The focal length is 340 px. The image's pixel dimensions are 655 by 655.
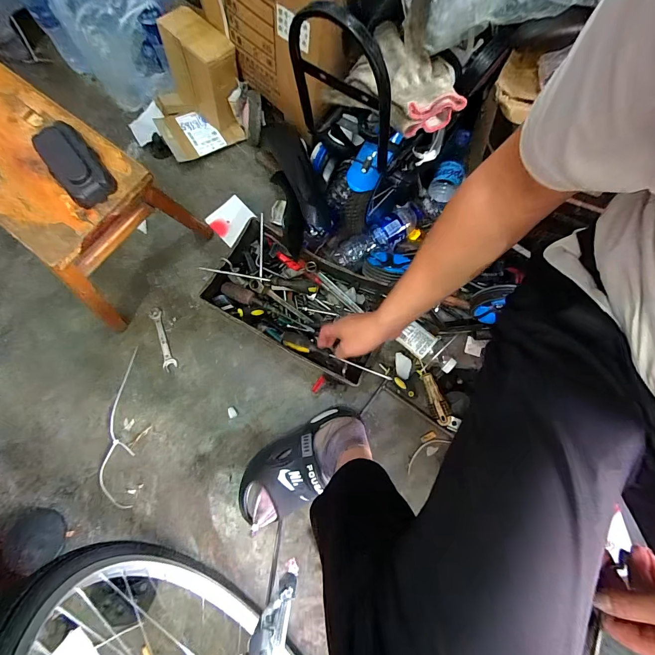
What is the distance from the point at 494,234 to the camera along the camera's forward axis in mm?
353

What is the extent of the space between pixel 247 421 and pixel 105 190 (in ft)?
1.61

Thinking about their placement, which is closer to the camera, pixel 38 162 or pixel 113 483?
pixel 38 162

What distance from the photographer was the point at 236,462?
0.71m

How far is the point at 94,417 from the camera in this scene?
0.72m

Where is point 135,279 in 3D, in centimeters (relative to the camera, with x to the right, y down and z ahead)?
(-44.8, -11.1, 80.3)

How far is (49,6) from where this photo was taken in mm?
728

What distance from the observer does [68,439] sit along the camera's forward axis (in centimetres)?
71.1

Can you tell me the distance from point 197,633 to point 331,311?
66.4 centimetres

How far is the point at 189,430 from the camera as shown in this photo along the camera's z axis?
2.345 feet

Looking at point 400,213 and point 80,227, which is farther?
point 400,213

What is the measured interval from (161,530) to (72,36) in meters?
1.02

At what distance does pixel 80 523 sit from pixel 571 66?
37.78 inches

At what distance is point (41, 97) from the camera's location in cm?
42.2

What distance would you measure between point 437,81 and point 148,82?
2.405ft

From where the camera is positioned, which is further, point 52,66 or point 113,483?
point 52,66

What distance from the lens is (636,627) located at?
321 millimetres

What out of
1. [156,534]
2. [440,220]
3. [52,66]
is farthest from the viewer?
[52,66]

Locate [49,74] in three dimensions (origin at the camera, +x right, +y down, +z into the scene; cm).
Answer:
(-74.4, -67.5, 91.8)

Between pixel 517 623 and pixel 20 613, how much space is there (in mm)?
422

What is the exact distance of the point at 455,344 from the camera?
2.517ft

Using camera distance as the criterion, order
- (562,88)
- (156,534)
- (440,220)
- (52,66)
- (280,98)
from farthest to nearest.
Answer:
(52,66), (280,98), (156,534), (440,220), (562,88)

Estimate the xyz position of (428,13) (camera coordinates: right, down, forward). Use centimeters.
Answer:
(14.3, -44.5, 48.8)
